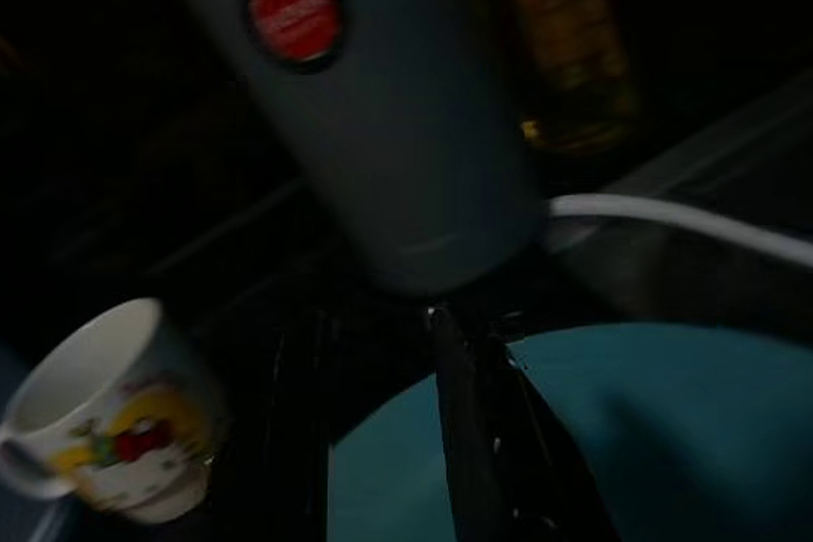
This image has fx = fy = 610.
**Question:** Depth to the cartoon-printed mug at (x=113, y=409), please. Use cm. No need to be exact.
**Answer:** 26

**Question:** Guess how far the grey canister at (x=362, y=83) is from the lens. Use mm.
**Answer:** 262

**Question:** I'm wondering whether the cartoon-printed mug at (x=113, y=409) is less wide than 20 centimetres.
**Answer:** yes

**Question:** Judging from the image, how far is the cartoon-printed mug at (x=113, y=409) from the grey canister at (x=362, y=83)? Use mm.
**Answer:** 175

